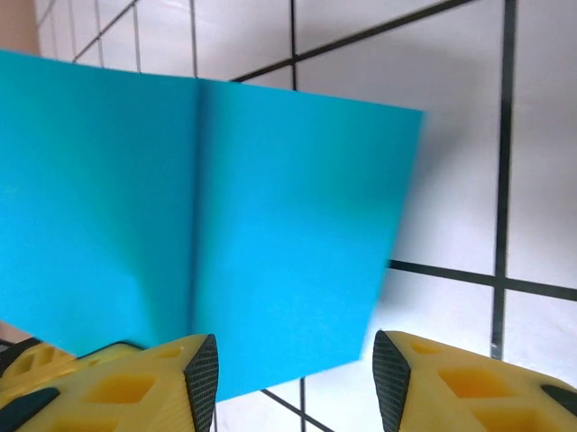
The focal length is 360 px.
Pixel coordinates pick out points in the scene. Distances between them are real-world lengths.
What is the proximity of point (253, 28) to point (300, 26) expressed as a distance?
3.9 centimetres

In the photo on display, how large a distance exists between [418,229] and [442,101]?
51mm

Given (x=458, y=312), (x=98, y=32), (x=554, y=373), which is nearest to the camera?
(x=554, y=373)

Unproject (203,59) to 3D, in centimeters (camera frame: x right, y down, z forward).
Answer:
(-5.9, -11.1, 24.6)

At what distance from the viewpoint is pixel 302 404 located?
208 mm

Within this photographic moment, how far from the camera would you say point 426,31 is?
135 mm

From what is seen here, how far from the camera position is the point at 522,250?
0.392ft

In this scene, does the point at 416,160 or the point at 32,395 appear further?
the point at 416,160

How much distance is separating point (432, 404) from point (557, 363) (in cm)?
8.6

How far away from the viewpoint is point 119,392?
7.2 centimetres

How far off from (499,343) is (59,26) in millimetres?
636

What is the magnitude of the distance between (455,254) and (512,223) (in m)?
0.02

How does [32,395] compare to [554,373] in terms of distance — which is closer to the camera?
[32,395]

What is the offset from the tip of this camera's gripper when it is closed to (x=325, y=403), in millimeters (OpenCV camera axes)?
(19, 67, 101)

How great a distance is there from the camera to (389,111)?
12.3 cm

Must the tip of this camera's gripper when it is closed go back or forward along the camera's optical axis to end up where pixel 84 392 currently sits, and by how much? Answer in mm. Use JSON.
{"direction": "back", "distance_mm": 29}

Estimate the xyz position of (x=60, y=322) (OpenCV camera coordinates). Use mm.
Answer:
(-90, 41, 140)

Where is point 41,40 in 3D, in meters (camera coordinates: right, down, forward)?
(-0.411, -0.299, 0.586)

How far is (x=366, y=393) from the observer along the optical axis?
0.17 m

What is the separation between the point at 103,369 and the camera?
0.07 meters

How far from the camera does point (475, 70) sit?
124 millimetres

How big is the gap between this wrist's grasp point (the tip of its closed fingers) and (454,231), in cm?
8.0

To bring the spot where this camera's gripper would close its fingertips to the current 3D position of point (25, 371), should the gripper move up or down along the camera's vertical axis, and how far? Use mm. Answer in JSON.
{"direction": "down", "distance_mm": 36}

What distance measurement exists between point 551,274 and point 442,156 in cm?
5.4

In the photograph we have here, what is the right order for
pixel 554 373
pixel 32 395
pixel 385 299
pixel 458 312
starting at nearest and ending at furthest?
1. pixel 32 395
2. pixel 554 373
3. pixel 458 312
4. pixel 385 299

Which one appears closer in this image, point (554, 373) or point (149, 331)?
point (554, 373)

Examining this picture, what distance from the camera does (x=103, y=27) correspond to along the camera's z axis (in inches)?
14.85
